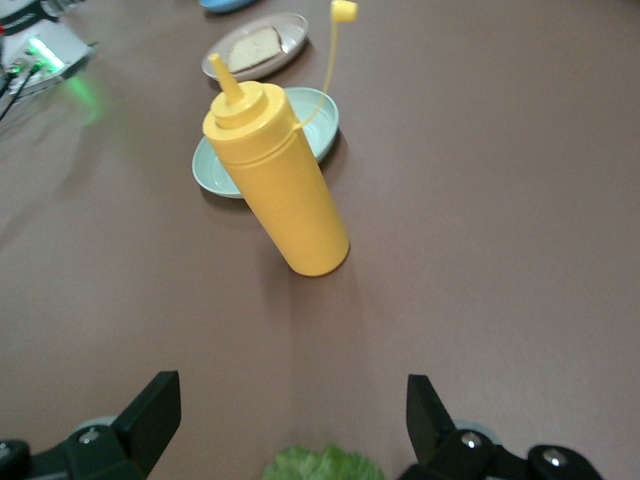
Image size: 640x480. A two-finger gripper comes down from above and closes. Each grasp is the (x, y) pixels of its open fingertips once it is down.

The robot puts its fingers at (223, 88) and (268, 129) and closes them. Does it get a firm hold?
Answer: Yes

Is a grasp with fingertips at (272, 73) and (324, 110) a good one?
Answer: No

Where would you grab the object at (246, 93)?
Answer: [[202, 107], [300, 93]]

